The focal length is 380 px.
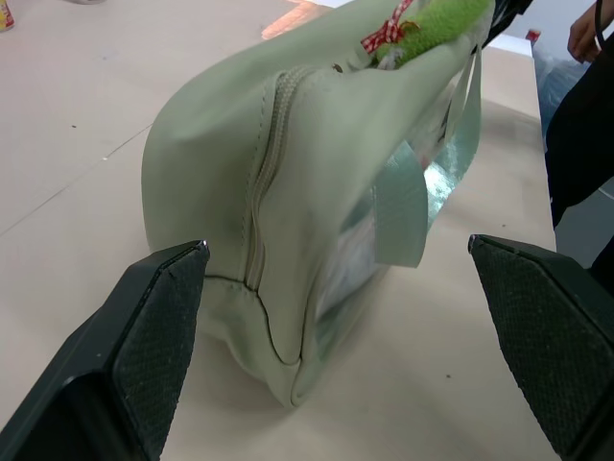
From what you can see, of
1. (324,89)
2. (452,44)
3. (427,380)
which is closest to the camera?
(324,89)

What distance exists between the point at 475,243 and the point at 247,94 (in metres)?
0.081

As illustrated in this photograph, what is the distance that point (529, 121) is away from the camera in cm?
47.7

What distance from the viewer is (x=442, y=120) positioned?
185 millimetres

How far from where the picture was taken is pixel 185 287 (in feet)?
0.279

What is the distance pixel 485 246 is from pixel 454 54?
0.085 m

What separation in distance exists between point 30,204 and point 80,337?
28.0 cm

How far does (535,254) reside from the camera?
0.079 metres

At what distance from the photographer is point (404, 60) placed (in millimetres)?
146

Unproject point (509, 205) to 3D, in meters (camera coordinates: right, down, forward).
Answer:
(0.184, -0.023, 0.352)

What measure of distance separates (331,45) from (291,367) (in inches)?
5.19

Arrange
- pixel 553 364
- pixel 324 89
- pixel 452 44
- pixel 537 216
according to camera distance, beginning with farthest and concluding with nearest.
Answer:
1. pixel 537 216
2. pixel 452 44
3. pixel 324 89
4. pixel 553 364

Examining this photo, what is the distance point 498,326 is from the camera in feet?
0.295

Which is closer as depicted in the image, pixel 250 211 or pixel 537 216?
pixel 250 211

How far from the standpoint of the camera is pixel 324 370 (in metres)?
0.217

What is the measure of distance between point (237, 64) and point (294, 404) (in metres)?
0.156

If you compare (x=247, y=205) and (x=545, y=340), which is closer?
(x=545, y=340)

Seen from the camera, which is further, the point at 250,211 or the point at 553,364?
the point at 250,211

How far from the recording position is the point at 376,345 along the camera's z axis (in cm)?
23.3

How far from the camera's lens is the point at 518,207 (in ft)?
1.150

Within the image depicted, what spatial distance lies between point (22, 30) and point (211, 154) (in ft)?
1.766

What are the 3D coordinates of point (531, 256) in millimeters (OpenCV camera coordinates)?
(46, 6, 78)

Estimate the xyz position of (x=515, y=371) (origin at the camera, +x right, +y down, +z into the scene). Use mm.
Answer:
(44, 31, 82)
